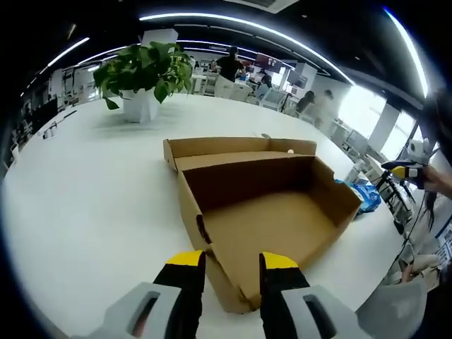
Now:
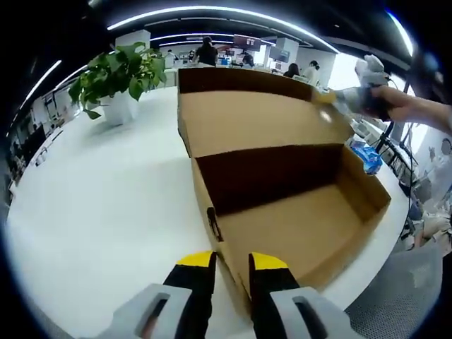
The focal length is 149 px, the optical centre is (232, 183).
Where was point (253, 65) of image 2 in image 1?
[270, 86]
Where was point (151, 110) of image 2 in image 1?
[170, 114]
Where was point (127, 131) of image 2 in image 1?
[142, 131]
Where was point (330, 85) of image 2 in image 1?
[340, 116]
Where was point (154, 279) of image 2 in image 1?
hidden
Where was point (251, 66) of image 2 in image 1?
[269, 86]
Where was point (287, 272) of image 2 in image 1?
on the gripper
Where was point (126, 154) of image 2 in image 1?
[140, 155]
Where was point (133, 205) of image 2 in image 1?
[144, 210]
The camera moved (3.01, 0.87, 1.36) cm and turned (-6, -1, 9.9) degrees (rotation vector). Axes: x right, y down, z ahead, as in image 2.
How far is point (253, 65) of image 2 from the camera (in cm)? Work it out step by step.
Same point in image 1: (270, 86)
Lens distortion: too large to triangulate
Depth by eye ≈ 193.4 cm
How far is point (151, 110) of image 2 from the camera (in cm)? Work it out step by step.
Same point in image 1: (170, 114)
Lens distortion: too large to triangulate
Depth by eye ≈ 46.2 cm
